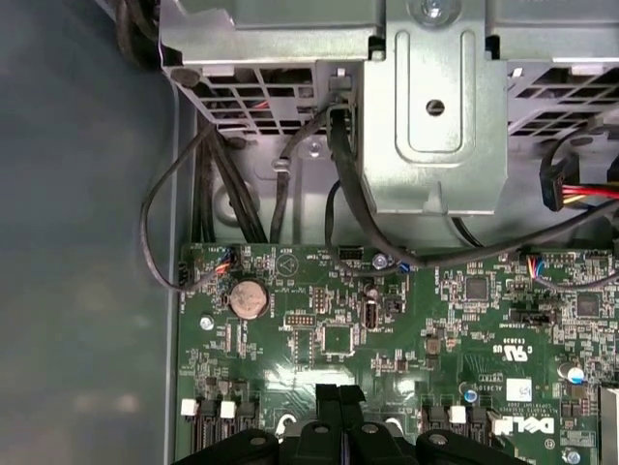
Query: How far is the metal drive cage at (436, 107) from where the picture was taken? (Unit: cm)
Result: It's 12.9 centimeters away.
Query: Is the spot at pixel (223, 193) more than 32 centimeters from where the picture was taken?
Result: no
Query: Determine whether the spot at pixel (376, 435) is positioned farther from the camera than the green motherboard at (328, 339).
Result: no
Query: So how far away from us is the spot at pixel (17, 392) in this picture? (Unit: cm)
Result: The spot at pixel (17, 392) sits about 10.7 centimeters away.
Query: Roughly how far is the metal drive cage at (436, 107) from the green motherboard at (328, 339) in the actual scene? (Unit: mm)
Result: My estimate is 131 millimeters.
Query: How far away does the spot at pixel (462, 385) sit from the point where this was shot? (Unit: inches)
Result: Estimated at 8.0 inches.
